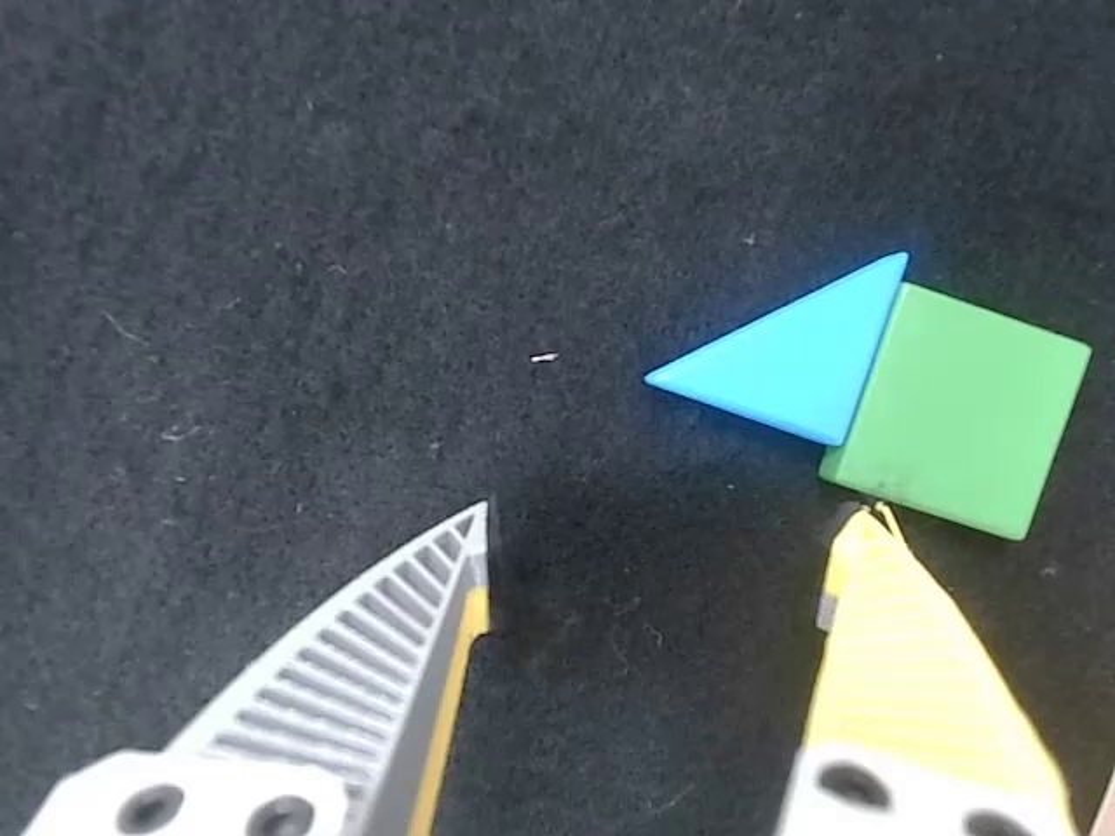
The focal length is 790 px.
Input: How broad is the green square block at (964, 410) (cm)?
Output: 3.4
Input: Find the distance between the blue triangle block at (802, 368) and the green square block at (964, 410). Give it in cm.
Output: 2.8
